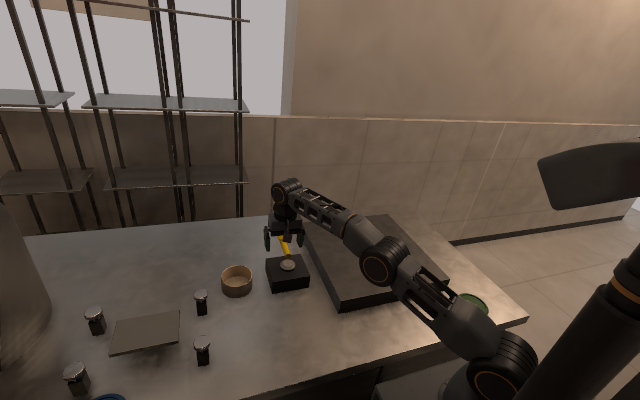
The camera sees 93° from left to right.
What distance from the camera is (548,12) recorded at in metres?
2.035

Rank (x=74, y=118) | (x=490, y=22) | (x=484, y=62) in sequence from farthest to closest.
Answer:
1. (x=484, y=62)
2. (x=490, y=22)
3. (x=74, y=118)

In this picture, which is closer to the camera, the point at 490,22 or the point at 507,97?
the point at 490,22

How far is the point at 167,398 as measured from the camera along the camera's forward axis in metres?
0.700

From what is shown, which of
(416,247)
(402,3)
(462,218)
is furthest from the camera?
(462,218)

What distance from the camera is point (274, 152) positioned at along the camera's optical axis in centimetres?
182.2

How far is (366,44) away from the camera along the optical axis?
5.696 ft

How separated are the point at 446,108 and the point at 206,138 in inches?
63.80

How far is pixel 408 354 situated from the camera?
2.920ft

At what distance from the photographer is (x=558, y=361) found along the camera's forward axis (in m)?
0.334

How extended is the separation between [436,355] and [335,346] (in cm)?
40.2

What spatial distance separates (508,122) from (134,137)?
2559 mm

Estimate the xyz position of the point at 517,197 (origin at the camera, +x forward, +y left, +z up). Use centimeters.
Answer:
(286.7, -186.6, 2.4)

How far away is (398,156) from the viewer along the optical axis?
2.151m

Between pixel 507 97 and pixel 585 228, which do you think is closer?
pixel 507 97

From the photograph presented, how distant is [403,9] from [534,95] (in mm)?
1392

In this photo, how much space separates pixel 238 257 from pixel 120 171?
80.4cm

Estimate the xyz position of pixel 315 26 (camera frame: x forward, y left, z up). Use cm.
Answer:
(160.1, 2.4, 91.5)

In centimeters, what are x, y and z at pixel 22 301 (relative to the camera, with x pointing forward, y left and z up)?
(73.0, 71.6, -24.4)

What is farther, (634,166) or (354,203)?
(354,203)

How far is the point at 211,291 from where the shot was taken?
0.986m

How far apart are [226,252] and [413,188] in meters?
1.639

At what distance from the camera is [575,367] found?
1.044 ft
